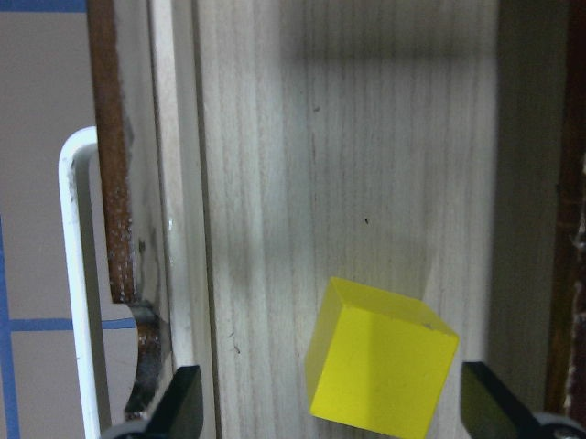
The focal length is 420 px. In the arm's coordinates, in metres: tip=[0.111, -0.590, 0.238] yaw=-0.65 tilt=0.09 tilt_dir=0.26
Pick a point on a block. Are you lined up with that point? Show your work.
Block: pixel (381, 352)
Where the gripper would land: (324, 360)
Error right in the picture ≈ 0.023 m
Error up in the picture ≈ 0.003 m
Picture right, in the arm's axes = (cos(yaw), sin(yaw)) = (cos(-0.65), sin(-0.65)) = (0.796, -0.605)
Picture up, in the arm's axes = (-sin(yaw), cos(yaw)) = (0.605, 0.796)
Move = error right × picture right + error up × picture up = 0.023 × (0.796, -0.605) + 0.003 × (0.605, 0.796) = (0.020, -0.012) m
Goal = tip + move = (0.111, -0.590) + (0.020, -0.012) = (0.131, -0.602) m
Length of the move = √(0.020² + (-0.012)²) = 0.023 m
Lined up (within 0.02 m)? 0.023 ≥ 0.02, so no
